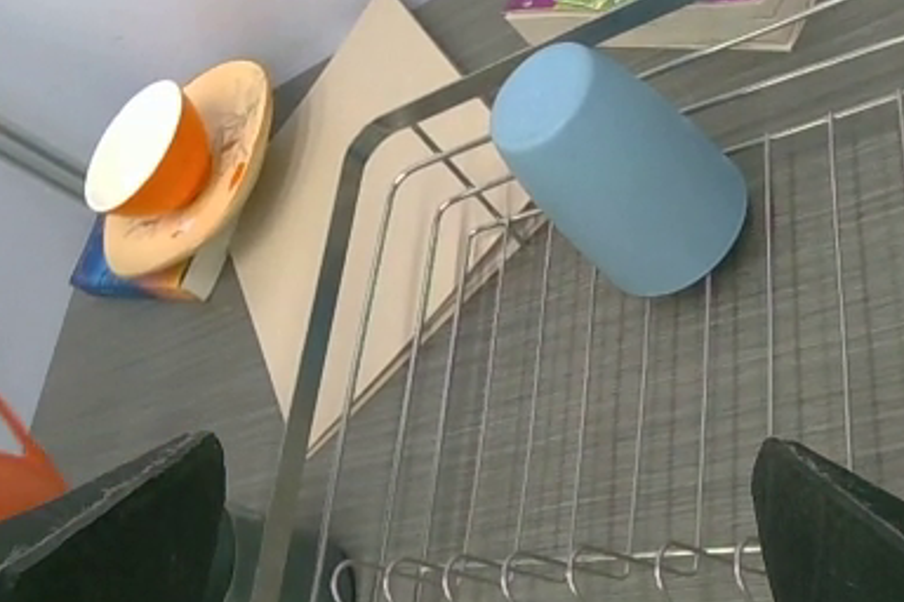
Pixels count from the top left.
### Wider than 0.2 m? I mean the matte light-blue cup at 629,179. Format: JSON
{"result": false}

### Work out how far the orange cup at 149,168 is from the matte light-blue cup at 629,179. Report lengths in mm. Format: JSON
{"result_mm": 450}

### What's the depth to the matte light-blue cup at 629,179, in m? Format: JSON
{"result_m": 0.363}

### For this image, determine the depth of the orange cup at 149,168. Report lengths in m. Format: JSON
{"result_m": 0.681}

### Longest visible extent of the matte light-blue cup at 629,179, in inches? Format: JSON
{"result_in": 4.7}

